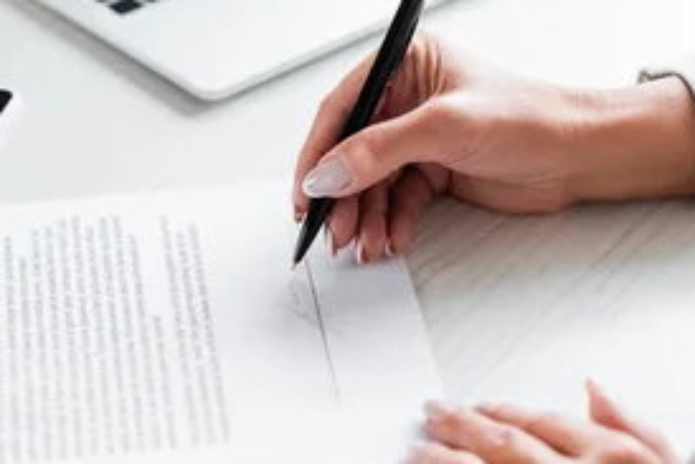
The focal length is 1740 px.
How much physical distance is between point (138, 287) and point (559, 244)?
21cm

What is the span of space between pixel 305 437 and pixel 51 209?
8.3 inches

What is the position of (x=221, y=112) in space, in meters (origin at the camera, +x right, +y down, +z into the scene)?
(-0.07, -0.07, 0.96)

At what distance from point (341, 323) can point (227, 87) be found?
0.67ft

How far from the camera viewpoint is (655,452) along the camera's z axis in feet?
2.37

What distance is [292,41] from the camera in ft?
3.27

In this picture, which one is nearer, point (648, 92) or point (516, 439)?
point (516, 439)

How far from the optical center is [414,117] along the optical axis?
0.85m

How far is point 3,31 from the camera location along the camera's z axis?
1028 millimetres

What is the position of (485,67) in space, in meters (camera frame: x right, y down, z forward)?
(0.07, -0.09, 0.92)

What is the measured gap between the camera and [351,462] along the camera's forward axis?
2.42 ft

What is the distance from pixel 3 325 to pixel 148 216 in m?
0.11

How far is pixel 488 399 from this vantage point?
0.77 meters

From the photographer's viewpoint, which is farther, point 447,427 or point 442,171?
point 442,171

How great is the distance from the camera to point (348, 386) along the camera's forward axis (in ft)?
2.55

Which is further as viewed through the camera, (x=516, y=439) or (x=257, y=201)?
(x=257, y=201)

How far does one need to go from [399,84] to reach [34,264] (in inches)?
8.7

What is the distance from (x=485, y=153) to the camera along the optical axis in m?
0.86

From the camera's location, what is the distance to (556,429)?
0.73m

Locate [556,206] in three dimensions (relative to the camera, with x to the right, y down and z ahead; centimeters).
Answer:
(11, -1, 88)

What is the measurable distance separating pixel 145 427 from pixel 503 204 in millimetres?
233
